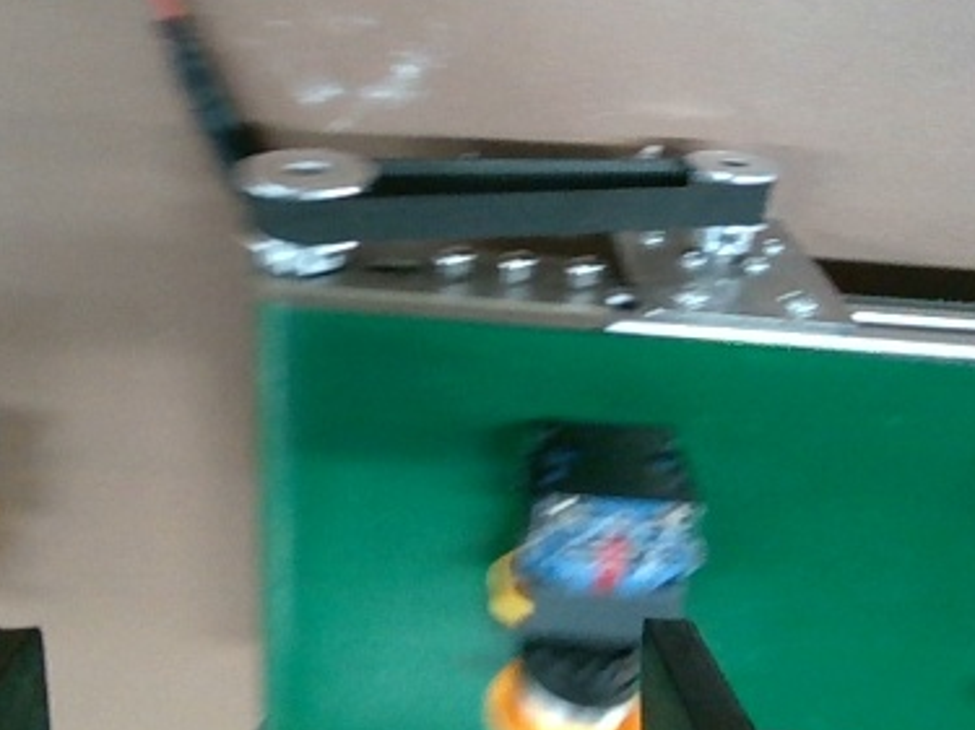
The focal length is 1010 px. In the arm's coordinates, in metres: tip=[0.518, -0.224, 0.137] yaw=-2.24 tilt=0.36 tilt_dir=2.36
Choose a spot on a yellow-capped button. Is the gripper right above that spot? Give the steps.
Yellow-capped button: at (591, 598)
Spot straight below the gripper: (381, 396)
Error right in the image: about 0.047 m
Error up in the image: about -0.035 m
Image right, in the arm's axes = (cos(yaw), sin(yaw)) = (cos(-2.24), sin(-2.24)) = (-0.620, -0.784)
Image up, in the arm's axes = (-sin(yaw), cos(yaw)) = (0.784, -0.620)
Move = error right * image right + error up * image up = 0.047 * (-0.620, -0.784) + (-0.035) * (0.784, -0.620) = (-0.057, -0.015) m
Goal = tip + move = (0.518, -0.224) + (-0.057, -0.015) = (0.461, -0.239) m
Distance to move = sqrt((-0.057)^2 + (-0.015)^2) = 0.059 m
Lined up (within 0.02 m)? 0.059 >= 0.02, so no
